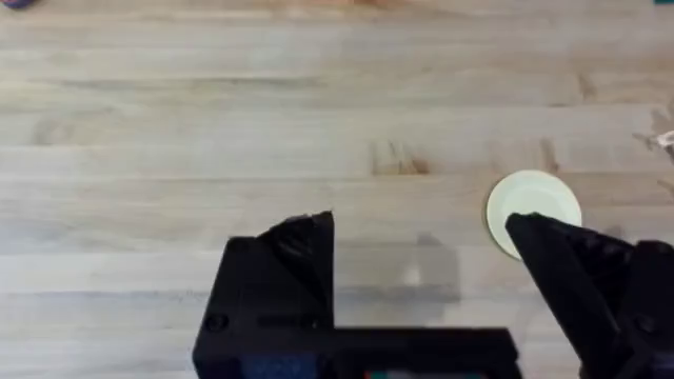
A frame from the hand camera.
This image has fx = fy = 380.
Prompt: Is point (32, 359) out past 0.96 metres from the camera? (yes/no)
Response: No

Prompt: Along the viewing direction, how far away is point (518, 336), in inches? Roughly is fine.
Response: 18 inches

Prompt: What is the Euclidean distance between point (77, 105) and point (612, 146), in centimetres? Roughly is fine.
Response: 70 centimetres

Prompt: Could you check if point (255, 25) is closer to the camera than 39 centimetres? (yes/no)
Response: No

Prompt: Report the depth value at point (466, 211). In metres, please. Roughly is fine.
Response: 0.48 metres

